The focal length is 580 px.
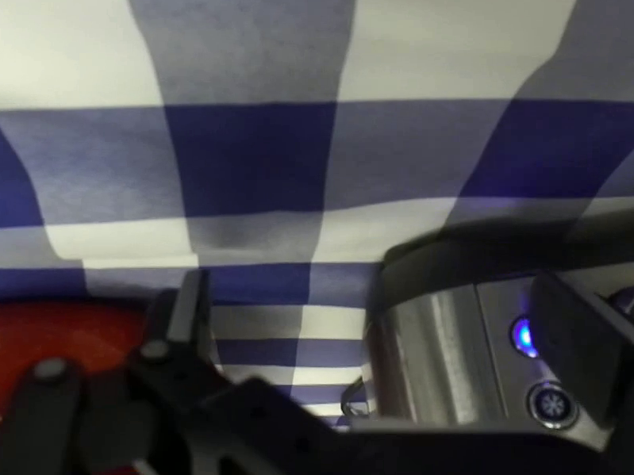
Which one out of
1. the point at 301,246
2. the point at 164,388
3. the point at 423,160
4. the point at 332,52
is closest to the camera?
the point at 164,388

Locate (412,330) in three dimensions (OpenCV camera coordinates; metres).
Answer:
(0.030, 0.029, 0.189)

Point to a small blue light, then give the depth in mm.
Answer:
(524, 336), 173 mm

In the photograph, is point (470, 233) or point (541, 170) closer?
point (541, 170)

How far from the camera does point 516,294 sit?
177 mm

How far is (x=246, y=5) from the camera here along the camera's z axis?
114mm

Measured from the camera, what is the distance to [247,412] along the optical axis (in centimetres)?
9.1

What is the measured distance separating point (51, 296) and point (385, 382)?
133 mm

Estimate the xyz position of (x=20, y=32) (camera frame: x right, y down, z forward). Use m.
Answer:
(-0.061, -0.042, 0.113)

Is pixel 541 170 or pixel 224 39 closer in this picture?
pixel 224 39

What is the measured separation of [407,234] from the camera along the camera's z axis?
0.21 m

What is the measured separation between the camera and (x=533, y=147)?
167mm

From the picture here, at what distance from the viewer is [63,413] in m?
0.09

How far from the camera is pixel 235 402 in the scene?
0.09 meters

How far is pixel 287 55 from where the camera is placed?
127 mm

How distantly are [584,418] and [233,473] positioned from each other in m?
0.11

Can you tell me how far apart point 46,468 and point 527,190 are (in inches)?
6.12

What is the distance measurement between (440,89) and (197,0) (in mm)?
62
